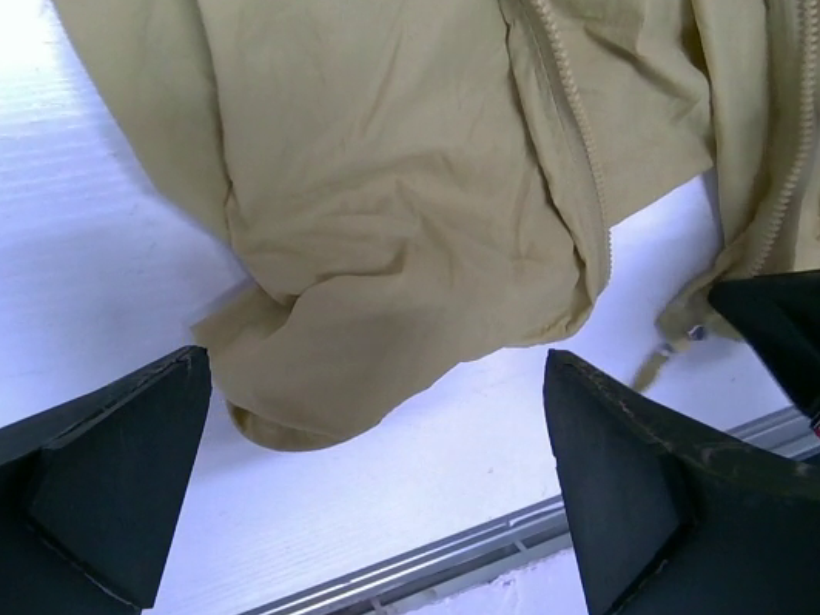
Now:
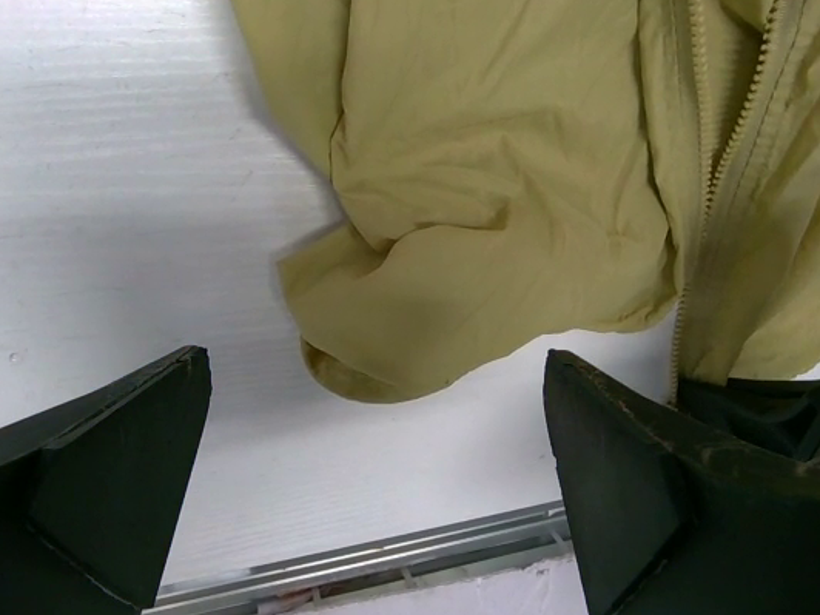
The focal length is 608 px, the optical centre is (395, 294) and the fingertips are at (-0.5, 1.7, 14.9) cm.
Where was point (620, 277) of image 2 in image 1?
[529, 298]
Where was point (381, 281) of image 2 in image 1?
[290, 335]
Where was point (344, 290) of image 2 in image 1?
[256, 348]
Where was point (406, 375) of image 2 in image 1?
[330, 421]
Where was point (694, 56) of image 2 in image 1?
[565, 87]
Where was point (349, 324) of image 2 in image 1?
[265, 381]
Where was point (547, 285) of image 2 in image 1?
[456, 317]
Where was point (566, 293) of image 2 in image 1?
[475, 321]
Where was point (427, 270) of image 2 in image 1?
[333, 319]
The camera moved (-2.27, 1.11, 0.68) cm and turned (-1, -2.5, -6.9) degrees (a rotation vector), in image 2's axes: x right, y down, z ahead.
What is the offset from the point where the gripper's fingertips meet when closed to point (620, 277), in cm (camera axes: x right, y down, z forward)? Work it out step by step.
In image 1: (529, 298)
Lens distortion: small
Without the rotation = (529, 298) rotated by (1, 2.5, 6.9) degrees = (556, 305)
Shift in x = 556 − 620 = -64 px
Pixels from centre = 556 − 395 = 161 px
Depth = (focal length × move right − pixels from centre × move ahead) ÷ shift = (608 × (-2.27) − 161 × 0.68) ÷ (-64) = (-1380.16 − 109.48) ÷ (-64) = -1489.64 ÷ (-64) = 23.3 cm
Right of the camera = (x − centre x) × depth ÷ focal length = (620 − 395) × 23.3 ÷ 608 = 8.6 cm
Down from the camera = (y − centre y) × depth ÷ focal length = (277 − 294) × 23.3 ÷ 608 = -0.7 cm
Offset = (right, down, depth) − fingertips = (8.6, -0.7, 23.3) − (-0.5, 1.7, 14.9) = (9.1, -2.4, 8.4) cm
If I closed now, would that point be between the fingertips? no
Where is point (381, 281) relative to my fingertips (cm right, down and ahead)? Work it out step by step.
In image 1: (290, 335)
Lens distortion: small
Without the rotation = (290, 335) rotated by (1, 2.5, 6.9) degrees = (314, 313)
Shift in x = 314 − 381 = -67 px
Pixels from centre = 314 − 395 = -81 px
Depth = (focal length × move right − pixels from centre × move ahead) ÷ shift = (608 × (-2.27) − (-81) × 0.68) ÷ (-67) = (-1380.16 − (-55.08)) ÷ (-67) = -1325.08 ÷ (-67) = 19.8 cm
Right of the camera = (x − centre x) × depth ÷ focal length = (381 − 395) × 19.8 ÷ 608 = -0.5 cm
Down from the camera = (y − centre y) × depth ÷ focal length = (281 − 294) × 19.8 ÷ 608 = -0.4 cm
Offset = (right, down, depth) − fingertips = (-0.5, -0.4, 19.8) − (-0.5, 1.7, 14.9) = (0.0, -2.1, 4.9) cm
If I closed now, would that point be between the fingertips? no
